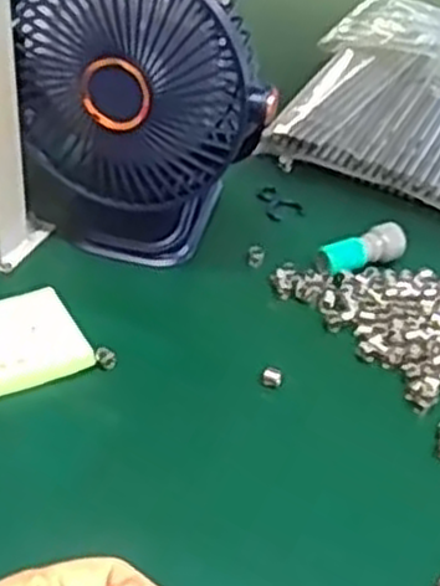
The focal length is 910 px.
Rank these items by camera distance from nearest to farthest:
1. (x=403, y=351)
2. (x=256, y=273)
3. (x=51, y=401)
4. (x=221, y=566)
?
1. (x=221, y=566)
2. (x=51, y=401)
3. (x=403, y=351)
4. (x=256, y=273)

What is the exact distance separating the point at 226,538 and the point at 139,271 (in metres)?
0.223

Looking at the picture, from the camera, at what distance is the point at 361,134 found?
74.1 centimetres

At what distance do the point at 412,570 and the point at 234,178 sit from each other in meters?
0.365

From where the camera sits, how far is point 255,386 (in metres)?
0.520

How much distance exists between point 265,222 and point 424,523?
11.04 inches

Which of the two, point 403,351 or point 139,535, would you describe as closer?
point 139,535

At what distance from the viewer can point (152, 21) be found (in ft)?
1.774

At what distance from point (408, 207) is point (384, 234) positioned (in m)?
0.076

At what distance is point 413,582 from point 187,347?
7.82 inches

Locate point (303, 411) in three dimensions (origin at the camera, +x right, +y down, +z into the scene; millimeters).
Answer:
(47, 67, 508)

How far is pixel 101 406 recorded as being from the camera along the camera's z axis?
49.5 cm

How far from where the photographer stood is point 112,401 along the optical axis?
500mm

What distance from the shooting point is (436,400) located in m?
0.520

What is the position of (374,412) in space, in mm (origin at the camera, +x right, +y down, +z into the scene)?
(88, 68, 512)

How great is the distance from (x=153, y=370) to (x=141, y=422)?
0.042 m

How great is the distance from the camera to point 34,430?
0.476 meters

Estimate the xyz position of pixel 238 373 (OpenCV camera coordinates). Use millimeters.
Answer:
(11, 47, 528)

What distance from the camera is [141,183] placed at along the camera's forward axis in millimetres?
569

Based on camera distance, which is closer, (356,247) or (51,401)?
(51,401)

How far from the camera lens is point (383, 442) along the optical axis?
491 millimetres

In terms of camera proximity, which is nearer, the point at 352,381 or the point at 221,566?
the point at 221,566

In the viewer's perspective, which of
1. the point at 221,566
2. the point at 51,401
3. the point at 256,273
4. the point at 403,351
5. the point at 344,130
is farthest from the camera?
the point at 344,130
